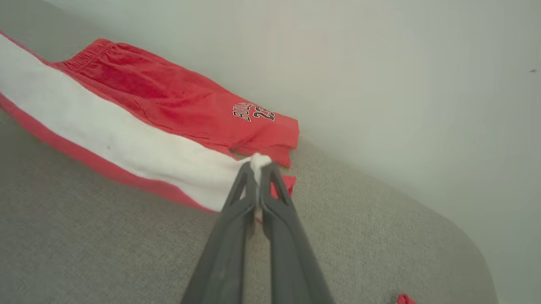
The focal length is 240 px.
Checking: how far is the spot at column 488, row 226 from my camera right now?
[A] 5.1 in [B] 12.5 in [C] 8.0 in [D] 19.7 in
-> D
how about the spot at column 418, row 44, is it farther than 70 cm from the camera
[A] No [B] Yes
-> A
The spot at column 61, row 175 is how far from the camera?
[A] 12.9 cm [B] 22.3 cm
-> B
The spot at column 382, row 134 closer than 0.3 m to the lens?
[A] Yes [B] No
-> B
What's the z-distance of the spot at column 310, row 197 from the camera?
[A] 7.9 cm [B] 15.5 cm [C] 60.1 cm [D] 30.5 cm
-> D
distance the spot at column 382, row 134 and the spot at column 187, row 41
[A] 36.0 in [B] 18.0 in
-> B
